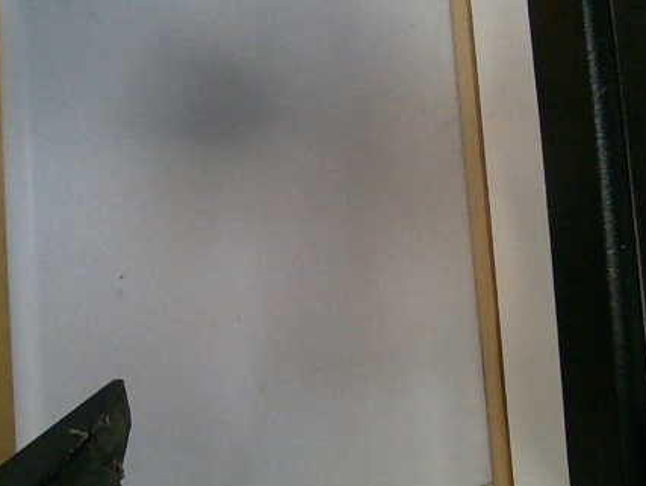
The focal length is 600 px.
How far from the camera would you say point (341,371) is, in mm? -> Approx. 250 mm
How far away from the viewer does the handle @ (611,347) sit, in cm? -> Approx. 8.8 cm
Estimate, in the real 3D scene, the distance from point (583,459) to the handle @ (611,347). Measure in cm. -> Approx. 1.9 cm
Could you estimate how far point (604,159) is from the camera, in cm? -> Approx. 9.0 cm
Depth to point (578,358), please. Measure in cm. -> Approx. 9.3 cm
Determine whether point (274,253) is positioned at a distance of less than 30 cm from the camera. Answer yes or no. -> Yes
